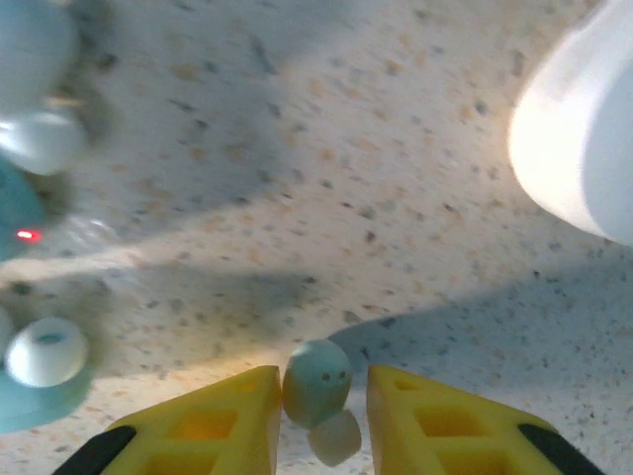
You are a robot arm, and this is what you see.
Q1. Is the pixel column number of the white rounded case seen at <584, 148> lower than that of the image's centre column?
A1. no

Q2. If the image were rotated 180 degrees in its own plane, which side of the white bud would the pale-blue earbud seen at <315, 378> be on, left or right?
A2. left

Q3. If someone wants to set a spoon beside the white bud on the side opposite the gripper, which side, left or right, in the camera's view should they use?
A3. left

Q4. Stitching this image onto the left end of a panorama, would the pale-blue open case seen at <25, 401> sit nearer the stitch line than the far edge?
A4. no

